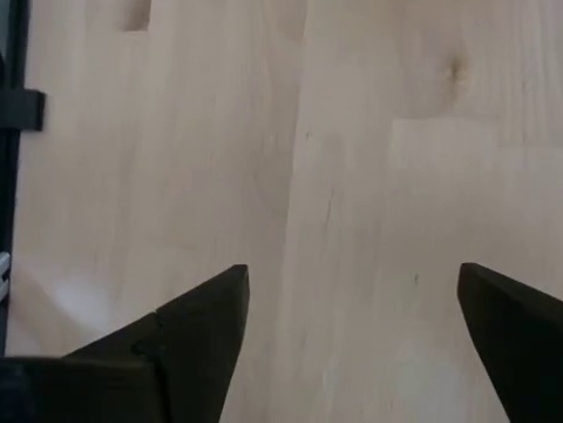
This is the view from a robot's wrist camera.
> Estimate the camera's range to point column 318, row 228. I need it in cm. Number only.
18.5
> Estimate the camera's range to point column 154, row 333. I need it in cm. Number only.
6.7
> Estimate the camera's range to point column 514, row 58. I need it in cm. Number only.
15.3
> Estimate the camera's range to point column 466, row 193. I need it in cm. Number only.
16.0
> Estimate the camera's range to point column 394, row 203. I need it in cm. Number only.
17.2
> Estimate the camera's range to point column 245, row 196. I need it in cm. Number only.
20.0
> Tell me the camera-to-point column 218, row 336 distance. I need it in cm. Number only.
8.3
